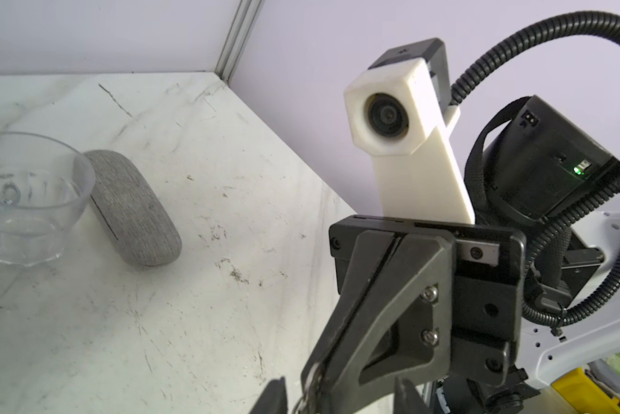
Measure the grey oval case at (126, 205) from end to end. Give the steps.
Actual size: about 15.9 cm
Edges: (94, 150), (161, 265)
Size in pixels = sqrt((161 - 94)^2 + (265 - 150)^2) = 133 px
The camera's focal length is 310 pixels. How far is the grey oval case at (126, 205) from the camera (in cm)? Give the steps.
Distance = focal length * actual size / size in pixels = 310 * 15.9 / 133 = 37.1 cm
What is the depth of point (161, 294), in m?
0.351
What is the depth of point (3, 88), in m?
0.383
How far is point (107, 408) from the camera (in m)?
0.267
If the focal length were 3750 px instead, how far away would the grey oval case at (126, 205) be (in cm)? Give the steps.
Distance = focal length * actual size / size in pixels = 3750 * 15.9 / 133 = 448.3 cm
